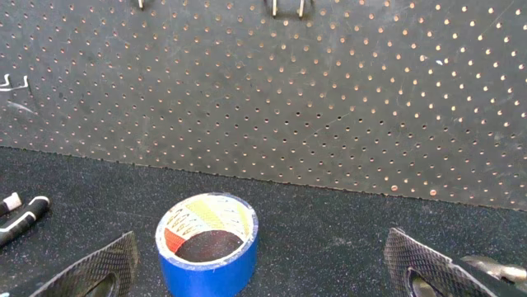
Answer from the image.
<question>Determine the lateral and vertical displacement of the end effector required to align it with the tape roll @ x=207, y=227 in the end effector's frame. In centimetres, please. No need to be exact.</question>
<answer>Left 6 centimetres, down 14 centimetres</answer>
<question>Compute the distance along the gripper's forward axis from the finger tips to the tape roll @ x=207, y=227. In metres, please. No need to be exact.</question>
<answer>0.15 metres</answer>
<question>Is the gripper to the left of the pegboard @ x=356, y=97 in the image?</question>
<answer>Yes</answer>
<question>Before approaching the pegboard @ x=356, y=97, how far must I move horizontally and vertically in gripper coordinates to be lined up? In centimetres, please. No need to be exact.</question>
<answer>Right 11 centimetres, down 2 centimetres</answer>
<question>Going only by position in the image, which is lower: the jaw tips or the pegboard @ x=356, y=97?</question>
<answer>The jaw tips</answer>
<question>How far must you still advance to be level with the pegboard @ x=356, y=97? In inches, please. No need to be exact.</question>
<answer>9 inches</answer>
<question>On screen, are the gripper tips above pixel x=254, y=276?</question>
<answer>Yes</answer>
